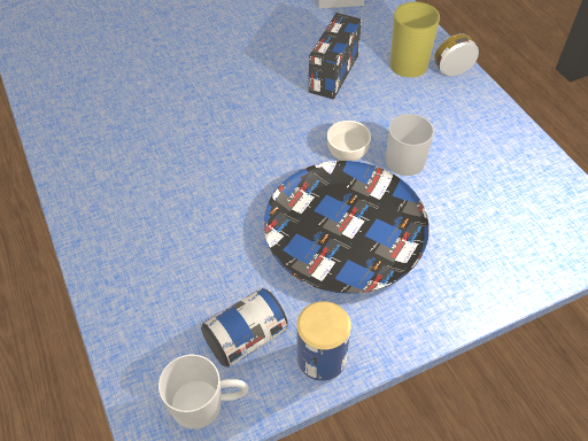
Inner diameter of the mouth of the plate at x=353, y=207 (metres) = 0.275
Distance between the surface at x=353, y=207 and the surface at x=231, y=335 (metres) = 0.350
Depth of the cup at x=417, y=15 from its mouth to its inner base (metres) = 0.119
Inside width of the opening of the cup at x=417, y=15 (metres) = 0.082
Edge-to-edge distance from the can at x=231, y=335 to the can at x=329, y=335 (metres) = 0.024
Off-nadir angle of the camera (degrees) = 37
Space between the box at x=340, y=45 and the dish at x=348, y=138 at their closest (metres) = 0.094
